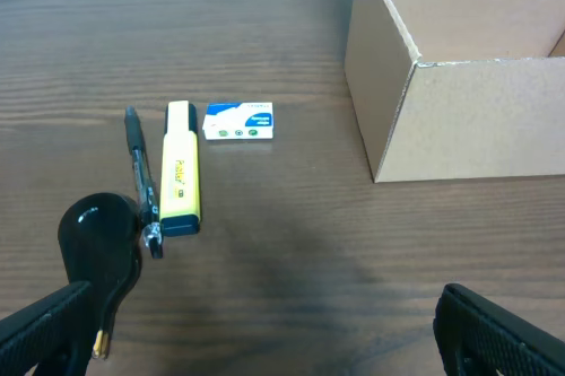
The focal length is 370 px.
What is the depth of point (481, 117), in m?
0.208
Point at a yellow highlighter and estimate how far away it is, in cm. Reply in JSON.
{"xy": [179, 174], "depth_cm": 24.9}
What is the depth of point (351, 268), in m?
0.220
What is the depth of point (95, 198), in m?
0.235
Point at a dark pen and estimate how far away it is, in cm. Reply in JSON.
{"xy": [151, 236], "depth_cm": 22.5}
